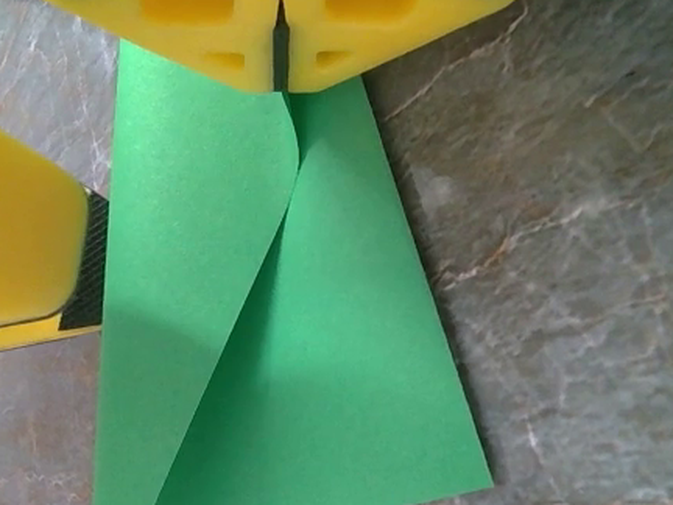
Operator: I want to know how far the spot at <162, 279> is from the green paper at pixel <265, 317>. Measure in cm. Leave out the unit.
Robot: 2
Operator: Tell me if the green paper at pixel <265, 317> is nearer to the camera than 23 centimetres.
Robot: Yes
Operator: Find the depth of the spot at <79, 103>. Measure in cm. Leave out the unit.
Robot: 17
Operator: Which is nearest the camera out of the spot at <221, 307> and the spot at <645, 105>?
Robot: spot at <645, 105>
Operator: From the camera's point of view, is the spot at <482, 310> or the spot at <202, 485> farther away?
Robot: spot at <202, 485>
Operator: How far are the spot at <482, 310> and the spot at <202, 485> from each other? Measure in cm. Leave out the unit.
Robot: 6
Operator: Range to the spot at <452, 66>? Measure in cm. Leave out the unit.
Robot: 8
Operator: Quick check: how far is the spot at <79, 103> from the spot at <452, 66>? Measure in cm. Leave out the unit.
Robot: 12
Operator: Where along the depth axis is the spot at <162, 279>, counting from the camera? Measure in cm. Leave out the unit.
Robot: 10
